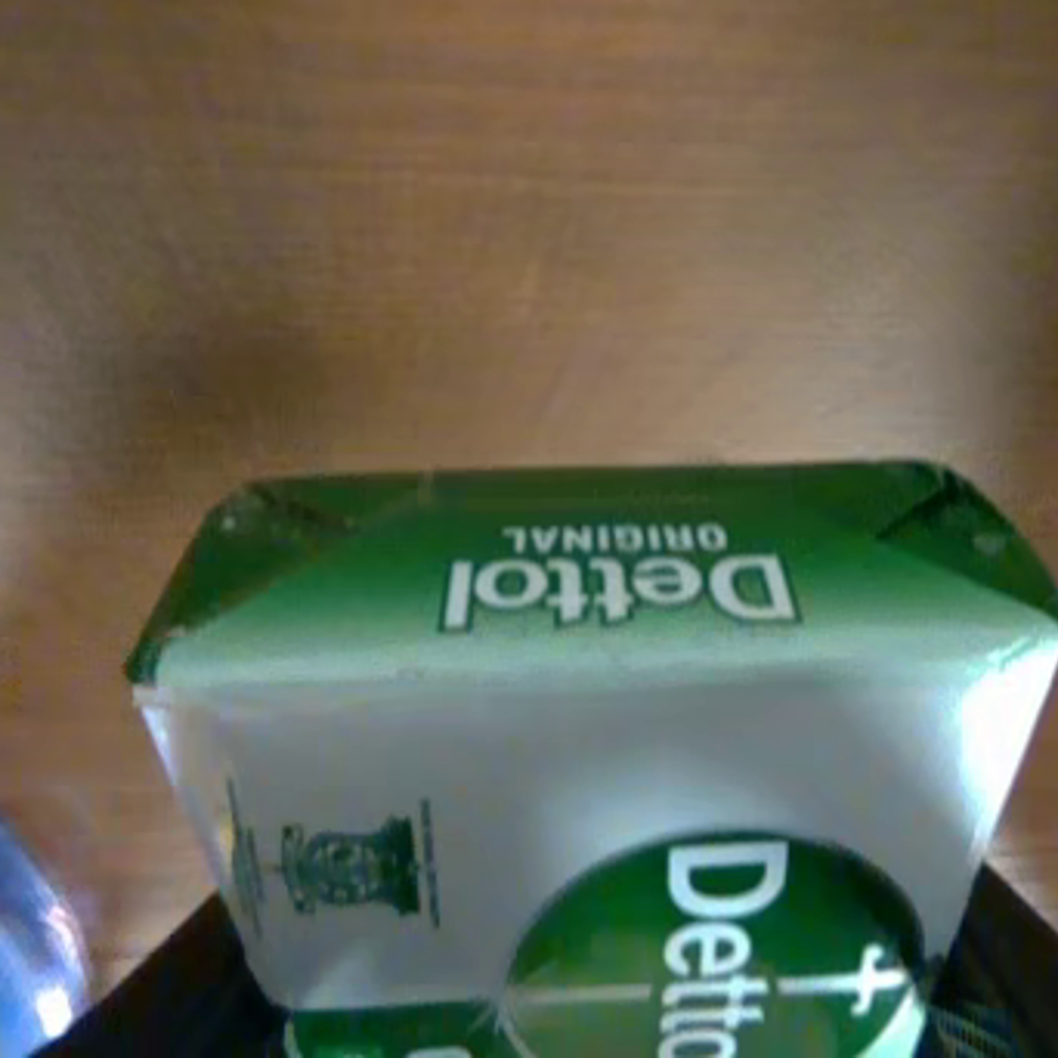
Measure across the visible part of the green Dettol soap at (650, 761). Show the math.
Actual span ~ 4.9 cm
Edge pixels: (165, 761), (1016, 761)
Apparent span = 1016 - 165 = 851 px
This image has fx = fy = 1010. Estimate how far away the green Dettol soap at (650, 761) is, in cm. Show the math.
Distance from the camera = focal length * actual span / apparent span = 1010 * 4.9 / 851 = 5.8 cm
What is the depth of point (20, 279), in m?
0.145
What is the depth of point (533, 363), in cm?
15.8
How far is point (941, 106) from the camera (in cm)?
14.8
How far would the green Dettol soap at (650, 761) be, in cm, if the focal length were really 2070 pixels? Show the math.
Distance from the camera = focal length * actual span / apparent span = 2070 * 4.9 / 851 = 11.9 cm
